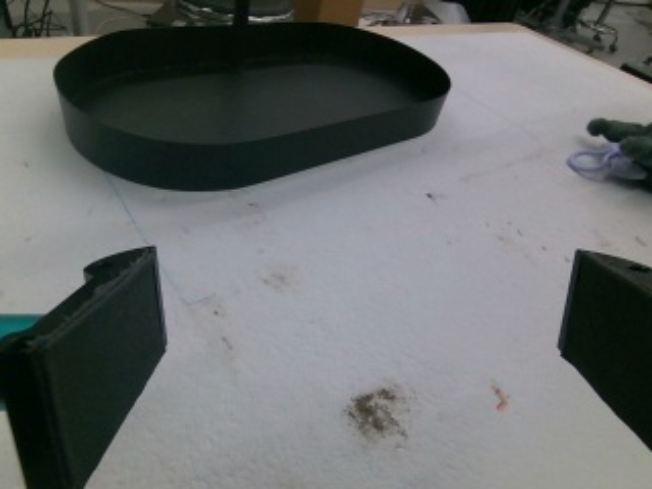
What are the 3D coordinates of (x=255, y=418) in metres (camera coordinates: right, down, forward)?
(-0.025, 0.063, 0.158)

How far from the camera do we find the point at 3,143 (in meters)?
0.245

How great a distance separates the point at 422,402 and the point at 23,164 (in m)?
0.237

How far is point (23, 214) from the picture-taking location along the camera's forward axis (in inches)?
8.20

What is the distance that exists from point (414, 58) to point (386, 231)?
22.3 centimetres

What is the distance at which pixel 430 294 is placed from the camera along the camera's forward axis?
0.226 m

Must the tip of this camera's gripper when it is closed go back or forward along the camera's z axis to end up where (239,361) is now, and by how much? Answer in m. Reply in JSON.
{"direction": "forward", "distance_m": 0.060}

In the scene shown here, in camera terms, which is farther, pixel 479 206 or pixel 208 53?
pixel 208 53

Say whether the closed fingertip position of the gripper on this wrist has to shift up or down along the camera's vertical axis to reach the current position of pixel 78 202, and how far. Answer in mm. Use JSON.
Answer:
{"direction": "up", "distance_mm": 29}

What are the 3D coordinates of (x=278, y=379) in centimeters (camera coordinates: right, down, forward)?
(-1.9, 5.3, 17.2)

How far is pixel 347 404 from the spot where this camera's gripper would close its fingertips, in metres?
0.078

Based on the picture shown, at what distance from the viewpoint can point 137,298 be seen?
79 millimetres

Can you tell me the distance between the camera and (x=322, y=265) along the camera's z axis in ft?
0.739

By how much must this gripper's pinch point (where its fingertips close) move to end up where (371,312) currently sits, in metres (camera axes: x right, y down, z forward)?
(0.014, 0.025, 0.095)

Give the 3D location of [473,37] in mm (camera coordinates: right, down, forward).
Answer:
(228, -319, 684)

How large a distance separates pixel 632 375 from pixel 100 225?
0.215m

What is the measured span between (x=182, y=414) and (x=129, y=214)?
0.114 meters

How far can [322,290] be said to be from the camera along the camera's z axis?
212 millimetres

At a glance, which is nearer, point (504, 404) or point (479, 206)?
point (504, 404)

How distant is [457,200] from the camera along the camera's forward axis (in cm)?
30.2

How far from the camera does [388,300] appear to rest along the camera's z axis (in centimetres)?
21.7

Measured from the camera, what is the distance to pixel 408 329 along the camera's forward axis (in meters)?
0.205

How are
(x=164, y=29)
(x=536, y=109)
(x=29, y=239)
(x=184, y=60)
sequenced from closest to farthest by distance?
(x=29, y=239), (x=164, y=29), (x=184, y=60), (x=536, y=109)

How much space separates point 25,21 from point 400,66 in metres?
1.736

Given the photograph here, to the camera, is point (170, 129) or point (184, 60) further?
point (184, 60)

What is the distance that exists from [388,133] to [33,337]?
0.291 m

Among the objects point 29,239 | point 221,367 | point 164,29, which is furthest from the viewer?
point 164,29
